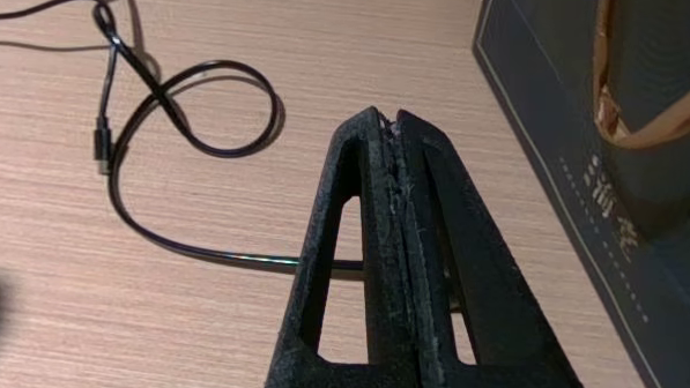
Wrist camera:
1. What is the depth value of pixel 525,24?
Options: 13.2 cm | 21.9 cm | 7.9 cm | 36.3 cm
36.3 cm
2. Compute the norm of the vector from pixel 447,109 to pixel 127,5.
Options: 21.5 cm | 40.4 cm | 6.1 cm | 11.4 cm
21.5 cm
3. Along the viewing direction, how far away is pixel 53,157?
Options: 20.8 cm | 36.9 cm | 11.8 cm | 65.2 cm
36.9 cm
